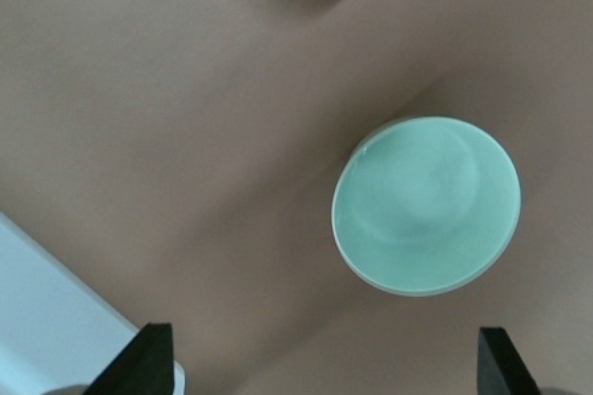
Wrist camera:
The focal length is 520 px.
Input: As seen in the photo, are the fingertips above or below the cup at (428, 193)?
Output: Below.
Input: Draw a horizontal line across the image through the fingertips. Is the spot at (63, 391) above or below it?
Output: Below.
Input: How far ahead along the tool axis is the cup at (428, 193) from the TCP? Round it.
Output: Roughly 20 cm.
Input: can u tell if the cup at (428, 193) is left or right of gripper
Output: Right.
